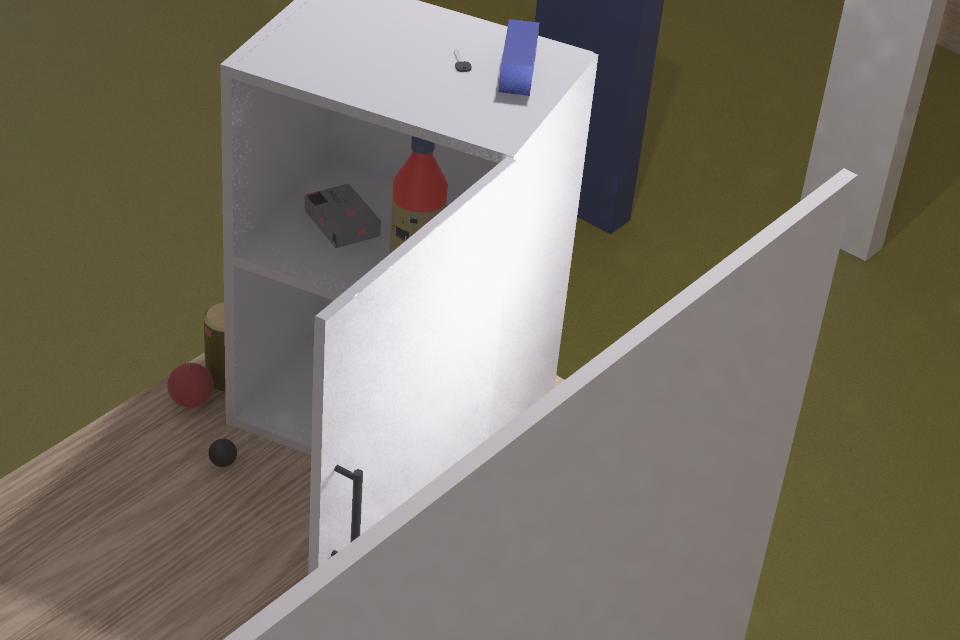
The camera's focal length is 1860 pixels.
> Quick one: depth of the box at pixel x=342, y=215? (Unit: feet) A rough figure will do.
8 ft
> Between the ball at pixel x=222, y=452 and the block at pixel x=518, y=57, how far is it? (Unit: feet) A rough figure will do.
2 ft
> How far are the box at pixel x=342, y=215 and point x=250, y=389 from each other? (Unit: feet) A rough figure will do.
1 ft
> Which is closer to where the photo was taken from, the block at pixel x=518, y=57 or point x=731, y=577?
The block at pixel x=518, y=57
